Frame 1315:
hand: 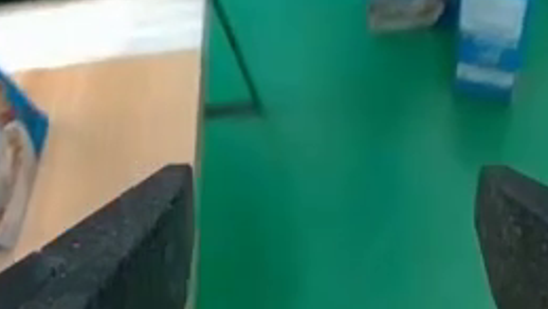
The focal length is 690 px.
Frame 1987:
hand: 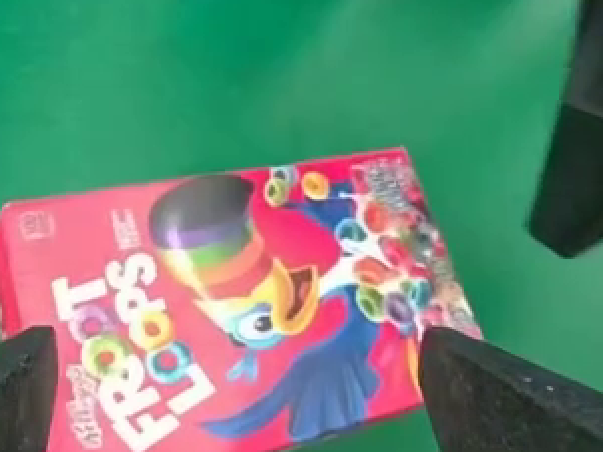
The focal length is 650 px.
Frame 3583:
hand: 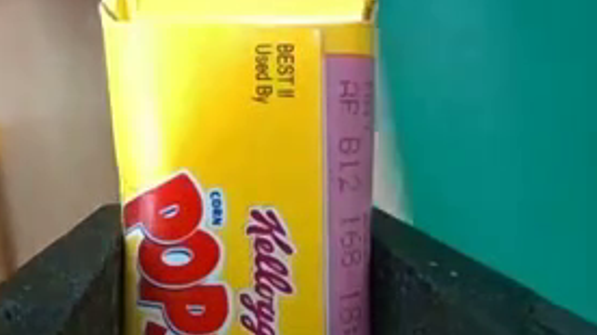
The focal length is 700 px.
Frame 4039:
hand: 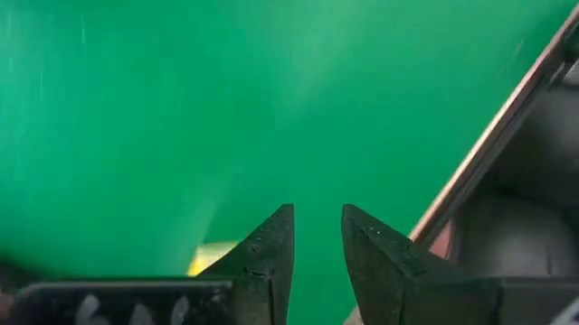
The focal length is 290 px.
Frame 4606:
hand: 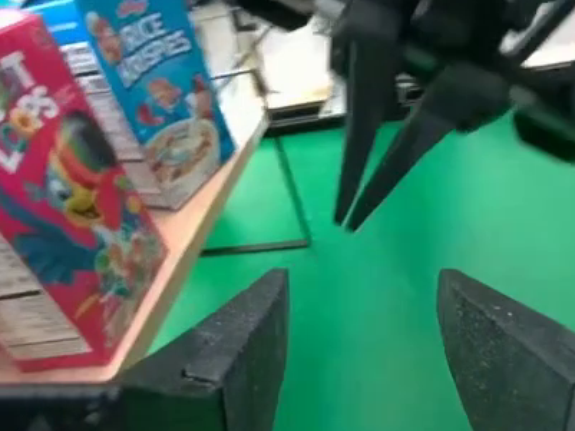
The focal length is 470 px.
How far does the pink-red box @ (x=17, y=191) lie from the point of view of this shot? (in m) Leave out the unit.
0.160

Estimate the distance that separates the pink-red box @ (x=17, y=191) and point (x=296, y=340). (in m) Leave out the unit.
0.251

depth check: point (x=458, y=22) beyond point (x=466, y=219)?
No

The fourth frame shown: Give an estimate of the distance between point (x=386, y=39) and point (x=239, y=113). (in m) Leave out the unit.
0.137

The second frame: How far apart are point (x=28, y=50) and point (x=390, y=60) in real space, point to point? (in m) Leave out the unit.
0.149

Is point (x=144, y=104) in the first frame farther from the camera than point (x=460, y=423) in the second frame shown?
Yes

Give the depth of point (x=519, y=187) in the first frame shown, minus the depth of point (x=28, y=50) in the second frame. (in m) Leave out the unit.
-0.112

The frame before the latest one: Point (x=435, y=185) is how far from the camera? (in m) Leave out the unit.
0.276

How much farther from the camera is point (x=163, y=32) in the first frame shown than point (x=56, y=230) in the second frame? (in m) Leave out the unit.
0.223

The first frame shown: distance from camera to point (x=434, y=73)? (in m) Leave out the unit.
0.498

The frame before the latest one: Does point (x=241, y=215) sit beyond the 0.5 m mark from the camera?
No

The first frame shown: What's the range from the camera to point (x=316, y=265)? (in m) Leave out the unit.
0.451

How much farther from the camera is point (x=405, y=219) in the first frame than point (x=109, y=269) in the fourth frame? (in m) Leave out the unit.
0.194

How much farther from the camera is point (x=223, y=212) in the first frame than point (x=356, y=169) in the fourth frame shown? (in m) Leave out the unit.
0.217

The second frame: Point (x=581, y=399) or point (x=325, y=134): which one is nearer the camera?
point (x=581, y=399)

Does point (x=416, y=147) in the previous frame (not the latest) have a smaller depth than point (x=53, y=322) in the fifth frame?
No

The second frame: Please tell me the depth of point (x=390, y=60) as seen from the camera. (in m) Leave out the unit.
0.283

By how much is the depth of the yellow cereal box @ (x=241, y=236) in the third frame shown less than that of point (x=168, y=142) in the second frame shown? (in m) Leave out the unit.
0.131

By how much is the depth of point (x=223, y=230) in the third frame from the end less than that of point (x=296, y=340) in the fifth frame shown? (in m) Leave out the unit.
0.279

